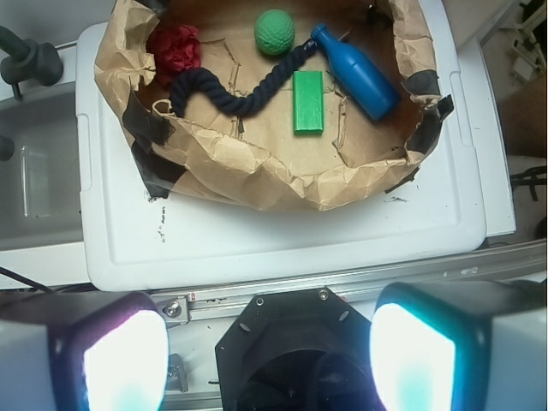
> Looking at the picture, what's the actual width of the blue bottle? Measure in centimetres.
around 3.1 centimetres
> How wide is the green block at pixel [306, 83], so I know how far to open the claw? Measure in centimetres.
around 2.9 centimetres
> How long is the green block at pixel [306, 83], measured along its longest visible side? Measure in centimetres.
around 6.4 centimetres
